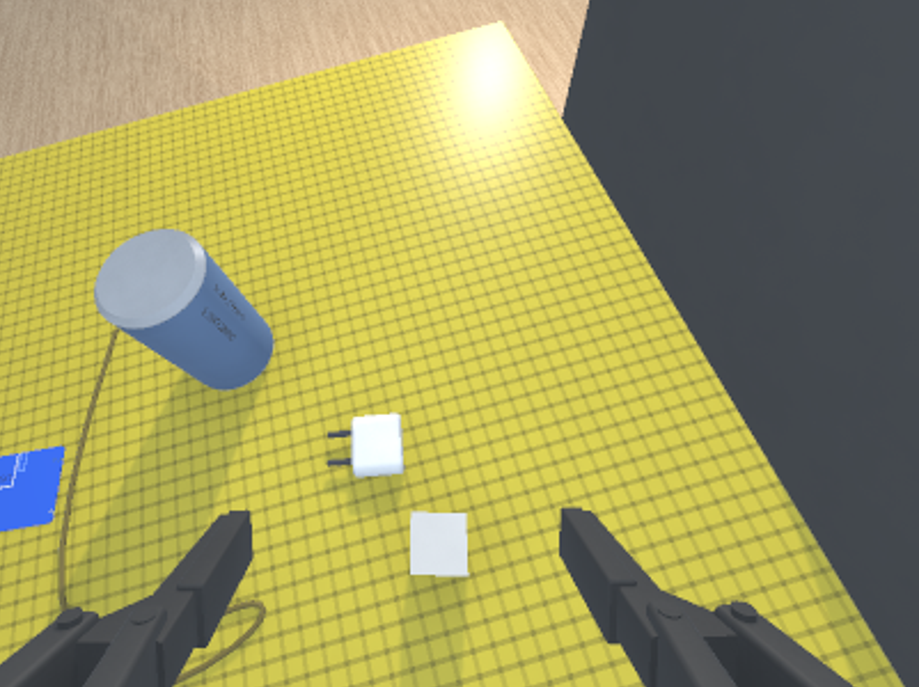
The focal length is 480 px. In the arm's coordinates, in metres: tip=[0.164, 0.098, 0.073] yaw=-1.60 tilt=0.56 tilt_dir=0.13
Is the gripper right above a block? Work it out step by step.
Block: pixel (438, 543)
Going straight down, the gripper lands at: (432, 542)
Error right in the image ≈ 0.003 m
Error up in the image ≈ -0.001 m
Image right, in the arm's axes = (cos(yaw), sin(yaw)) = (cos(-1.60), sin(-1.60)) = (-0.029, -1.000)
Image up, in the arm's axes = (-sin(yaw), cos(yaw)) = (1.000, -0.029)
Move = error right × image right + error up × image up = 0.003 × (-0.029, -1.000) + (-0.001) × (1.000, -0.029) = (-0.001, -0.003) m
Goal = tip + move = (0.164, 0.098) + (-0.001, -0.003) = (0.163, 0.095) m
Length of the move = √((-0.001)² + (-0.003)²) = 0.003 m
Lined up (within 0.02 m)? 0.003 < 0.02, so yes
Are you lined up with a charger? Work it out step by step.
Charger: pixel (374, 445)
Going straight down, the gripper lands at: (432, 542)
Error right in the image ≈ -0.038 m
Error up in the image ≈ 0.059 m
Image right, in the arm's axes = (cos(yaw), sin(yaw)) = (cos(-1.60), sin(-1.60)) = (-0.029, -1.000)
Image up, in the arm's axes = (-sin(yaw), cos(yaw)) = (1.000, -0.029)
Move = error right × image right + error up × image up = -0.038 × (-0.029, -1.000) + 0.059 × (1.000, -0.029) = (0.060, 0.036) m
Goal = tip + move = (0.164, 0.098) + (0.060, 0.036) = (0.224, 0.134) m
Length of the move = √(0.060² + 0.036²) = 0.070 m
Lined up (within 0.02 m)? 0.070 ≥ 0.02, so no
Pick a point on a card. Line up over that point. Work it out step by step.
Card: pixel (1, 493)
Going straight down, the gripper lands at: (432, 542)
Error right in the image ≈ -0.314 m
Error up in the image ≈ 0.036 m
Image right, in the arm's axes = (cos(yaw), sin(yaw)) = (cos(-1.60), sin(-1.60)) = (-0.029, -1.000)
Image up, in the arm's axes = (-sin(yaw), cos(yaw)) = (1.000, -0.029)
Move = error right × image right + error up × image up = -0.314 × (-0.029, -1.000) + 0.036 × (1.000, -0.029) = (0.045, 0.313) m
Goal = tip + move = (0.164, 0.098) + (0.045, 0.313) = (0.209, 0.411) m
Length of the move = √(0.045² + 0.313²) = 0.316 m
Lined up already (within 0.02 m)? 0.316 ≥ 0.02, so no
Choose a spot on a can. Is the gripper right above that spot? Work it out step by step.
Can: pixel (184, 308)
Going straight down, the gripper lands at: (432, 542)
Error right in the image ≈ -0.128 m
Error up in the image ≈ 0.117 m
Image right, in the arm's axes = (cos(yaw), sin(yaw)) = (cos(-1.60), sin(-1.60)) = (-0.029, -1.000)
Image up, in the arm's axes = (-sin(yaw), cos(yaw)) = (1.000, -0.029)
Move = error right × image right + error up × image up = -0.128 × (-0.029, -1.000) + 0.117 × (1.000, -0.029) = (0.121, 0.125) m
Goal = tip + move = (0.164, 0.098) + (0.121, 0.125) = (0.285, 0.223) m
Length of the move = √(0.121² + 0.125²) = 0.174 m
Lined up (within 0.02 m)? 0.174 ≥ 0.02, so no
